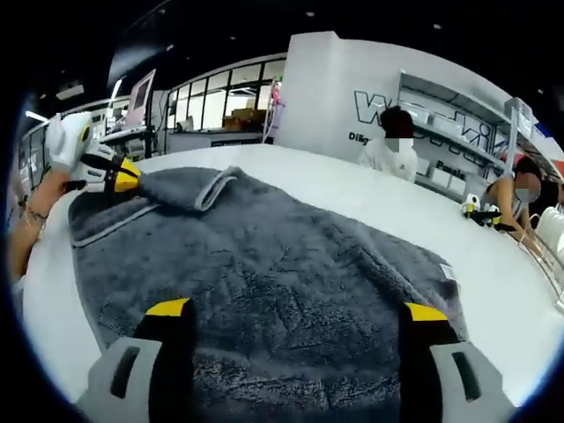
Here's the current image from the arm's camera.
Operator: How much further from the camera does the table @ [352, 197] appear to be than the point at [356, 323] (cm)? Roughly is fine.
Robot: Roughly 27 centimeters.
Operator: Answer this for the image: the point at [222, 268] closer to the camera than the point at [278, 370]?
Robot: No.
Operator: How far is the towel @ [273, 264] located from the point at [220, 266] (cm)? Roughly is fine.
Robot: Somewhere around 5 centimeters.
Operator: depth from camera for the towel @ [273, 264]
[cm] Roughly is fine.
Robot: Close to 16 centimeters.
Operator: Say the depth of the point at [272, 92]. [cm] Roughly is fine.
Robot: It's roughly 227 centimeters from the lens.
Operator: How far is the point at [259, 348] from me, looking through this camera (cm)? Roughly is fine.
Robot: I'd say 9 centimeters.
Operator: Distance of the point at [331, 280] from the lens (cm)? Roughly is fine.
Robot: Maybe 15 centimeters.
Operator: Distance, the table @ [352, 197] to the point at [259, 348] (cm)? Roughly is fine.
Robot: That's roughly 35 centimeters.
